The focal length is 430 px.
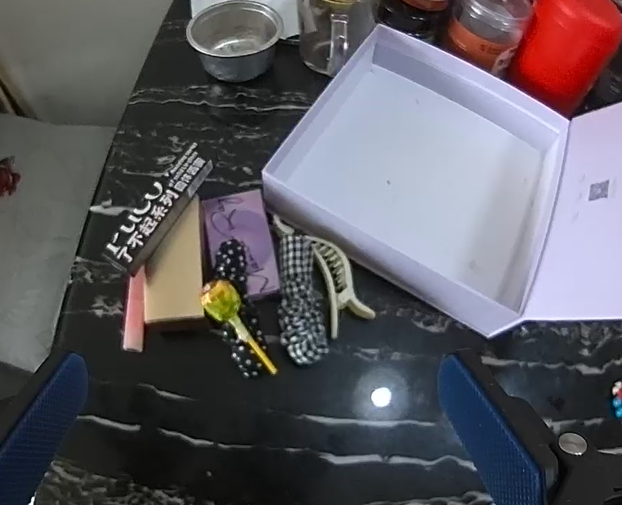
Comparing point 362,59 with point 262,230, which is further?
point 362,59

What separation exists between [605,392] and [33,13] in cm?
97.9

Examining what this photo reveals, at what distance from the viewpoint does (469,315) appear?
32.2cm

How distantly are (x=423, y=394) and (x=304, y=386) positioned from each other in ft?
0.306

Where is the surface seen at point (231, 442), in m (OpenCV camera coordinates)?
(-0.056, 0.142, 0.292)

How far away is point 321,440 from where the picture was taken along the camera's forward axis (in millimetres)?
298

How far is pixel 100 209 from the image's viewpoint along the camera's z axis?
35.9 centimetres

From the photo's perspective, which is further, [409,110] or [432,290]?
[409,110]

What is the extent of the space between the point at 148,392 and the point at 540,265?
31.5 centimetres

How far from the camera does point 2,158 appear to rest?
681 millimetres

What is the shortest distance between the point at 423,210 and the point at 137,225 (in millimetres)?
240

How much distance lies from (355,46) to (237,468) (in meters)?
0.388

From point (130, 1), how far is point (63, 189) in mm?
357

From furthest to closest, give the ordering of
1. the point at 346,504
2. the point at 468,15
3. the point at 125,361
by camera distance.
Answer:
the point at 468,15
the point at 125,361
the point at 346,504

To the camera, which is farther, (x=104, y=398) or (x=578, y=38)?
(x=578, y=38)

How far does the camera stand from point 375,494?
28.3cm

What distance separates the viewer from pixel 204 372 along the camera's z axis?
31.1cm

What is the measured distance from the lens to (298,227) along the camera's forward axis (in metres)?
0.358

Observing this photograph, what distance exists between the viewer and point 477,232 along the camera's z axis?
367mm

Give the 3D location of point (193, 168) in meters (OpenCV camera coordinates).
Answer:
(-0.089, -0.063, 0.312)

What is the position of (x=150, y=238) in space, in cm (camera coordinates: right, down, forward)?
(-11.4, -0.9, 29.0)

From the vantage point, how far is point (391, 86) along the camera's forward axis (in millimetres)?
427

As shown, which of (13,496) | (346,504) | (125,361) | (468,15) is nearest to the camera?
(13,496)
